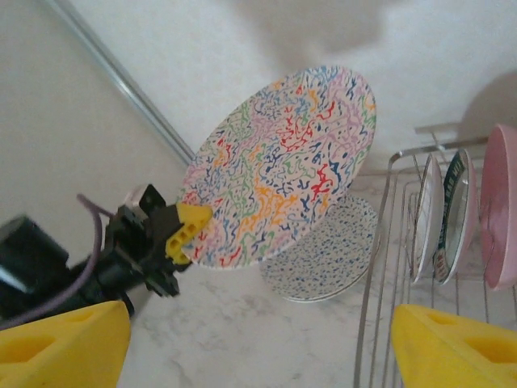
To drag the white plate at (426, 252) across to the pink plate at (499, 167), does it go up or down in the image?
up
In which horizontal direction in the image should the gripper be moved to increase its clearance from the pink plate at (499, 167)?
left
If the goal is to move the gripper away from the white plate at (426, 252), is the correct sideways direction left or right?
left
